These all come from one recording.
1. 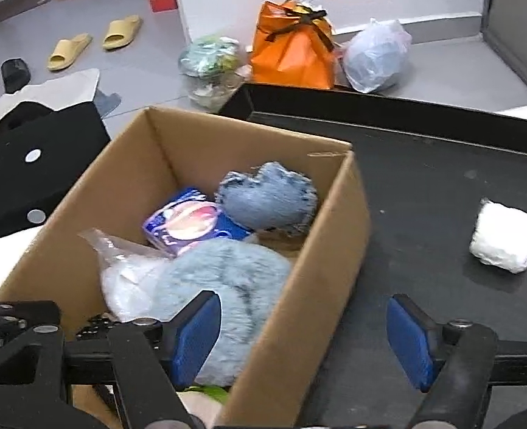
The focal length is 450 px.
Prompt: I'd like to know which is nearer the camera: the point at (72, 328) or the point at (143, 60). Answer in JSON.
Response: {"answer": "point at (72, 328)"}

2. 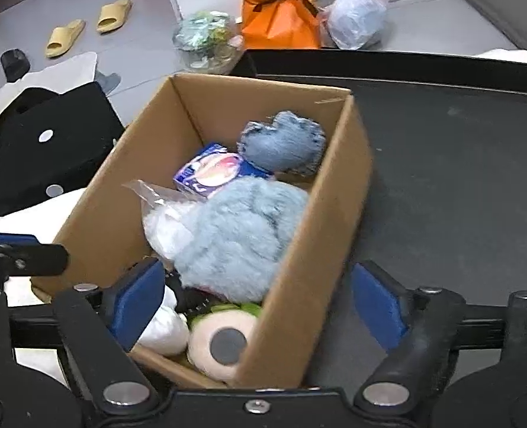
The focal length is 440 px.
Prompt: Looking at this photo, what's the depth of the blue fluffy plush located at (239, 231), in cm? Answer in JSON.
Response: {"answer_cm": 27}

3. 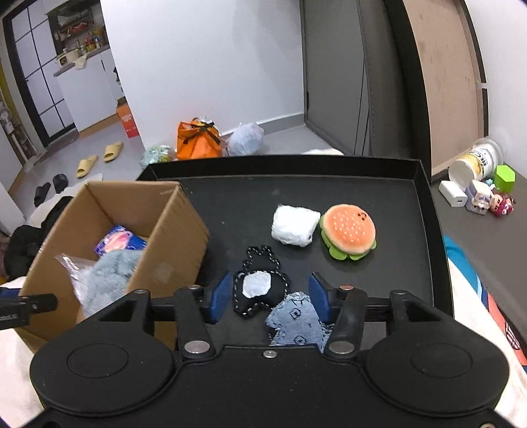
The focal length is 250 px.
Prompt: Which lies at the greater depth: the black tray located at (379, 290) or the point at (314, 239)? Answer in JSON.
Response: {"answer": "point at (314, 239)"}

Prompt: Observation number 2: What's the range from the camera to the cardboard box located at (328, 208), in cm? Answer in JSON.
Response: {"answer_cm": 25}

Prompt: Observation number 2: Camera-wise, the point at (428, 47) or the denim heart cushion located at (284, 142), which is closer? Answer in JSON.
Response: {"answer": "denim heart cushion located at (284, 142)"}

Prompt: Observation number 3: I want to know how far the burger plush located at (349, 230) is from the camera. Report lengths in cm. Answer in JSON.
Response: {"answer_cm": 23}

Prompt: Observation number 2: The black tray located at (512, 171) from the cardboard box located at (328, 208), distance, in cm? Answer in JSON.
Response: {"answer_cm": 17}

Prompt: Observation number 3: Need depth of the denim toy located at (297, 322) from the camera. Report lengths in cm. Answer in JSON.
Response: {"answer_cm": 19}

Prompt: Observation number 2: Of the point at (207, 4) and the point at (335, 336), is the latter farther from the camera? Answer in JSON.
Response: {"answer": false}

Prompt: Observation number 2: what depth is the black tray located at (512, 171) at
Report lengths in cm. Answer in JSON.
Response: {"answer_cm": 31}

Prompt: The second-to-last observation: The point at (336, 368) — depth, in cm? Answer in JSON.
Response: {"answer_cm": 28}

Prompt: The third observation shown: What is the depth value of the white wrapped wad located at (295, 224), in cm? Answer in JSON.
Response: {"answer_cm": 24}

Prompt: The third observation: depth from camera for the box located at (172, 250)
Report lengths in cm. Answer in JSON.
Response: {"answer_cm": 19}

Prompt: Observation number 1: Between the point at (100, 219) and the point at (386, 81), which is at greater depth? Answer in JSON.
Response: {"answer": "point at (386, 81)"}

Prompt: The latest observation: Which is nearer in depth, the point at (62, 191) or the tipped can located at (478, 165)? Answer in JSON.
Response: {"answer": "tipped can located at (478, 165)"}

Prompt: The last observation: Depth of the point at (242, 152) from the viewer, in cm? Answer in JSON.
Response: {"answer_cm": 106}

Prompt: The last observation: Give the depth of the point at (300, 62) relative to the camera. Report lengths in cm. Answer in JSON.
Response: {"answer_cm": 112}

